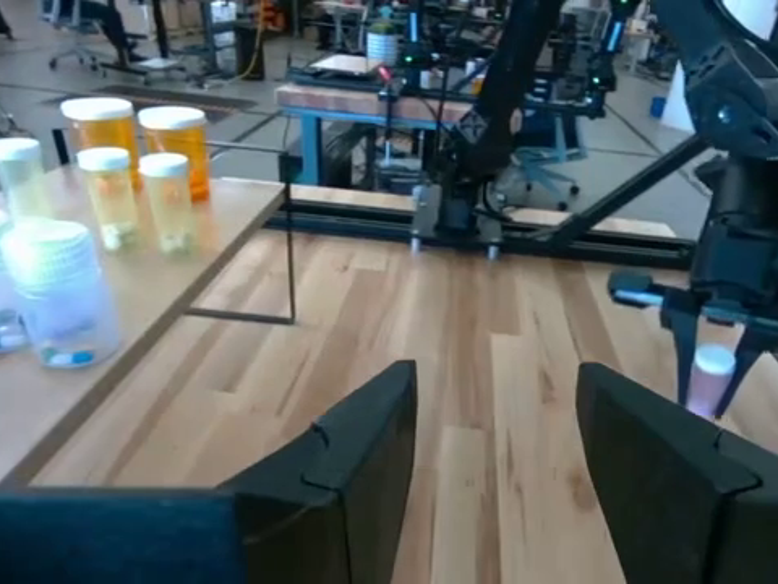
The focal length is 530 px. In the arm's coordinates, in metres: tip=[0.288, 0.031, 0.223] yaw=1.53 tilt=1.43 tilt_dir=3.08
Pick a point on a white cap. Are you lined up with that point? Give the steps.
White cap: pixel (89, 107)
Going straight down, the gripper lands: below the image
Error right in the image ≈ -0.285 m
Error up in the image ≈ 0.320 m
Image right, in the arm's axes = (cos(yaw), sin(yaw)) = (cos(1.53), sin(1.53)) = (0.041, 0.999)
Image up, in the arm's axes = (-sin(yaw), cos(yaw)) = (-0.999, 0.041)
Move = error right × image right + error up × image up = -0.285 × (0.041, 0.999) + 0.320 × (-0.999, 0.041) = (-0.331, -0.272) m
Target = tip + move = (0.288, 0.031) + (-0.331, -0.272) = (-0.043, -0.241) m
Length of the move = √((-0.331)² + (-0.272)²) = 0.428 m
Lined up (within 0.02 m)? 0.428 ≥ 0.02, so no
